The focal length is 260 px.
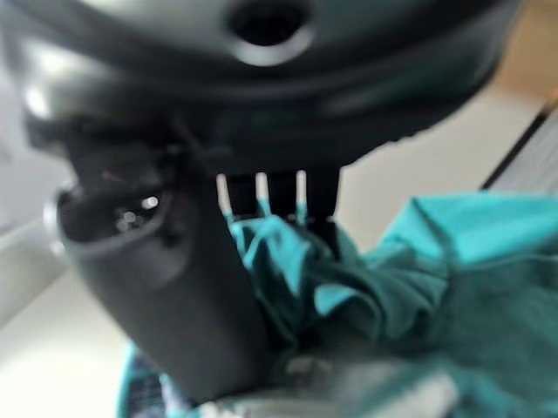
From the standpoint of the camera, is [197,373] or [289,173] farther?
[289,173]

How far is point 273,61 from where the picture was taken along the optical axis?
0.169 feet

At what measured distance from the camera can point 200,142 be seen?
0.202 ft

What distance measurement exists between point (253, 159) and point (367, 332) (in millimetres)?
95

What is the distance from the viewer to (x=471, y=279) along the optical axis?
184 mm

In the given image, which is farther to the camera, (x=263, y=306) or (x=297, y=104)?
(x=263, y=306)

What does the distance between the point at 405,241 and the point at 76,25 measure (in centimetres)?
21.1

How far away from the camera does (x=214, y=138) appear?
0.061 metres

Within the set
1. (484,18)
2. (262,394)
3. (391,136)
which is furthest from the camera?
(262,394)

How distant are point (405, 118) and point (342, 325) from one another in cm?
8.8

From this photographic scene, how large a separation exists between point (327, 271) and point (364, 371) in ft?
0.141

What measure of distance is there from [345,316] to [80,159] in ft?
0.356

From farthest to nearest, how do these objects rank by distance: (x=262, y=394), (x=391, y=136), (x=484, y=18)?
(x=262, y=394) → (x=391, y=136) → (x=484, y=18)

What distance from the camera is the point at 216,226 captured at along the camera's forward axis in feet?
0.211

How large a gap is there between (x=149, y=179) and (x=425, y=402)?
0.136 m

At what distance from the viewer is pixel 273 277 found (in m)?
0.112

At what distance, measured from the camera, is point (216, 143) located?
0.204ft

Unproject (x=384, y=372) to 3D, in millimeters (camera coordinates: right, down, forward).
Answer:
(45, 65, 111)

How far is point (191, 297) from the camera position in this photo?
0.062 m

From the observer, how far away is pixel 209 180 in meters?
0.064

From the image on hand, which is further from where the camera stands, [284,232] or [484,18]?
[284,232]

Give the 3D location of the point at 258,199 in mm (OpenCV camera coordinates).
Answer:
(-11, -11, 153)

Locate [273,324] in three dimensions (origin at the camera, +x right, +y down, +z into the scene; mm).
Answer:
(-2, 40, 100)
